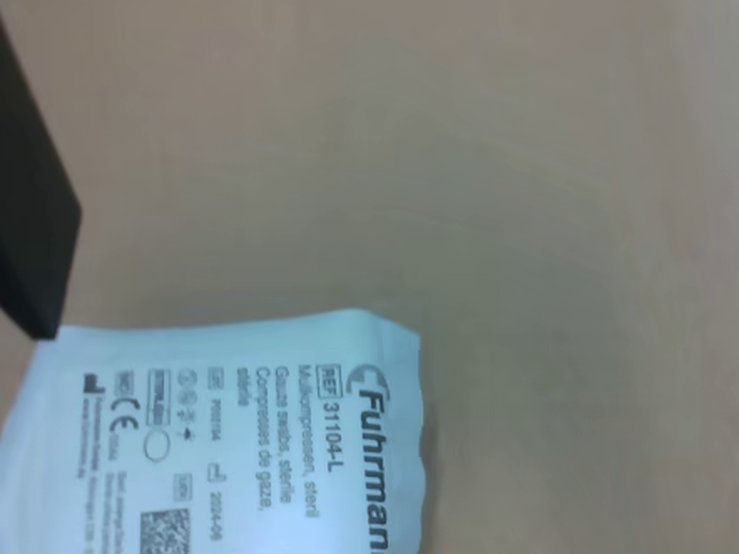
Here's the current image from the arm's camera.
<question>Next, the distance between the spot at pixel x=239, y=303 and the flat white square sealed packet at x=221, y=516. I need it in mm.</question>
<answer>The actual distance between the spot at pixel x=239, y=303 and the flat white square sealed packet at x=221, y=516 is close to 71mm.</answer>
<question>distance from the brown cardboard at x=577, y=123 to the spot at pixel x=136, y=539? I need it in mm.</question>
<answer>In the real scene, the brown cardboard at x=577, y=123 and the spot at pixel x=136, y=539 are separated by 168mm, point to point.</answer>
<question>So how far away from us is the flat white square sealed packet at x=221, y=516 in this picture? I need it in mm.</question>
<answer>The scene depth at the flat white square sealed packet at x=221, y=516 is 183mm.</answer>
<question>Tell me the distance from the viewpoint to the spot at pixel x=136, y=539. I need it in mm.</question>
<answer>Measured from the camera, the spot at pixel x=136, y=539 is 180mm away.</answer>
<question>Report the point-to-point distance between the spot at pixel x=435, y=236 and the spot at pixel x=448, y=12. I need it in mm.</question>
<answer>Measured in 3D, the distance from the spot at pixel x=435, y=236 to the spot at pixel x=448, y=12 is 81mm.</answer>
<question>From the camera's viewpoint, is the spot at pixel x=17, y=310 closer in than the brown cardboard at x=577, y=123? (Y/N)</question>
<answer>Y</answer>
